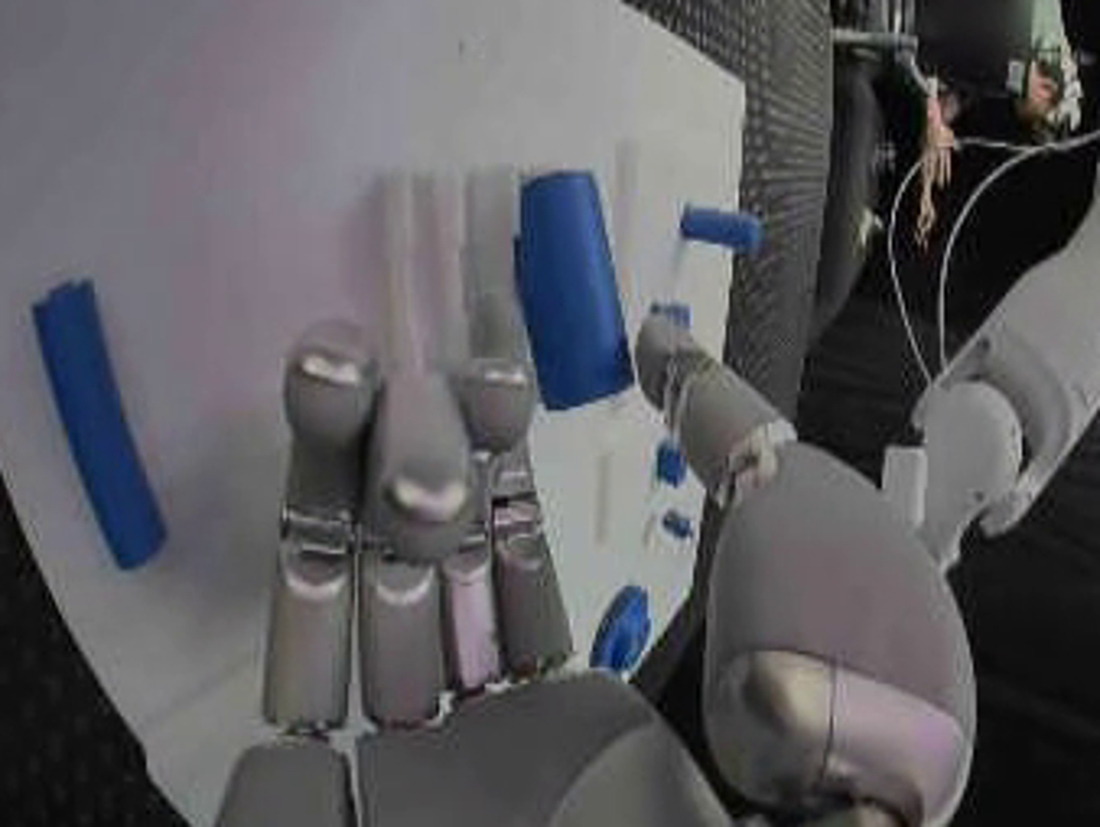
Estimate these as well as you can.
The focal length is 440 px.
How wide is the blue cylinder, so I know how far to open the claw, in cm? Roughly is fine. Reply in plain English. Answer: The blue cylinder is approximately 3 centimeters in width.
